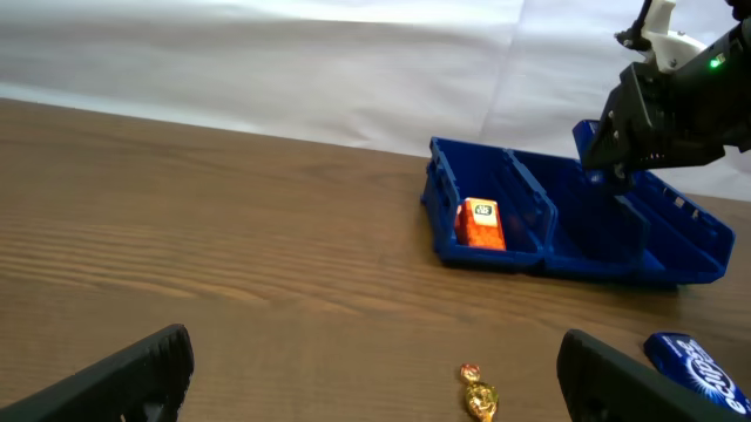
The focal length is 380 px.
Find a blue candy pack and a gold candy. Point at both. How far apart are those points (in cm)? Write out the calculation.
Blue candy pack: at (678, 358), depth ≈ 30.1 cm
Gold candy: at (481, 394), depth ≈ 26.2 cm
Gap across the image ≈ 17.0 cm
Depth gap = 30.1 − 26.2 = 3.9 cm
Total distance = √(gap across the image² + depth gap²) = √(17.0² + 3.9²) = 17.4 cm
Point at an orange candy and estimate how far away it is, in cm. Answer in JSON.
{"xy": [478, 226], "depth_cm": 39.0}
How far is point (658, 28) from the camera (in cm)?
31.8
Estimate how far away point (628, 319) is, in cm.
36.8
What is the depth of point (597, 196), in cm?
43.8
